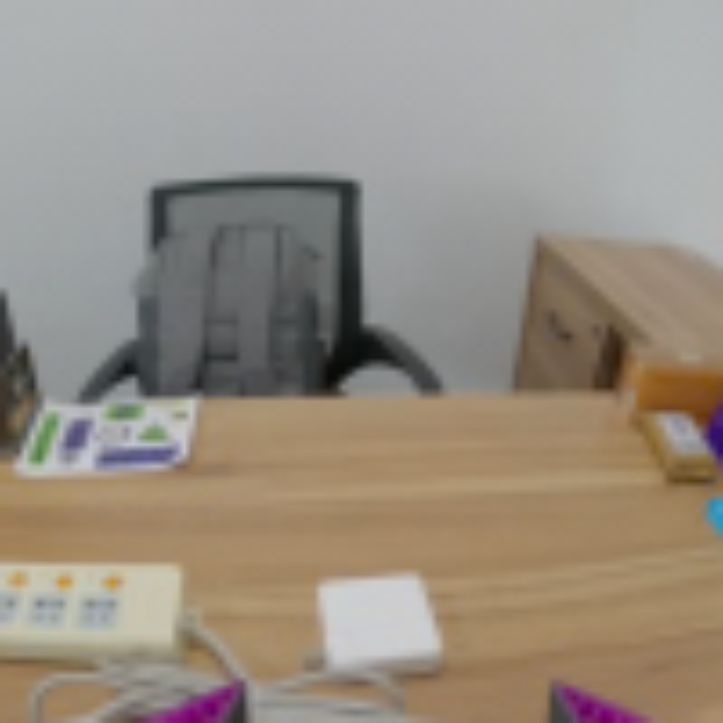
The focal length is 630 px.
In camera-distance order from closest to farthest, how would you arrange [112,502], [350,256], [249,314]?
[112,502] < [249,314] < [350,256]

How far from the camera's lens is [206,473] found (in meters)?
0.59

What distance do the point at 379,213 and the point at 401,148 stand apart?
19.3 centimetres

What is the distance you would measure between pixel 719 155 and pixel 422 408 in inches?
47.20

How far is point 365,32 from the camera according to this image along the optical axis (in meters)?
1.50

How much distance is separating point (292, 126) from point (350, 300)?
2.137 ft

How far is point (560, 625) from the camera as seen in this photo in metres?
0.44

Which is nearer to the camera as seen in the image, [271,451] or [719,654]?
[719,654]

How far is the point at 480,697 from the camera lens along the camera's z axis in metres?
0.38

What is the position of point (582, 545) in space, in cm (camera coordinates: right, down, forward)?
(19.4, 15.9, 51.7)

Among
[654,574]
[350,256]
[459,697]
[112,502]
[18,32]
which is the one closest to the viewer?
[459,697]

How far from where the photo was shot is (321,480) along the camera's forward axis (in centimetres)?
59.0

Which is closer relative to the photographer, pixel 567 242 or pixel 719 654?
pixel 719 654

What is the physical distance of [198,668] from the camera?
1.271 feet

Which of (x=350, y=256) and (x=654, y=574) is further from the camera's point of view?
(x=350, y=256)

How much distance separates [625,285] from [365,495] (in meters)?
0.84

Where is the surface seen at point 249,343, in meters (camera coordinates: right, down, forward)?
(-0.188, -0.034, 1.056)

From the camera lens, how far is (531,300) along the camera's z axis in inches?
58.06

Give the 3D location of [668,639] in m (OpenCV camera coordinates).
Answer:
(0.240, 0.211, 0.417)

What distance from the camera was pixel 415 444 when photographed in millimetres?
651

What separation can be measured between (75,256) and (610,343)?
4.623 ft

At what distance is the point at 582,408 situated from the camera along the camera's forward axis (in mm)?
735

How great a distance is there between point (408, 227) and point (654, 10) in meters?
1.02
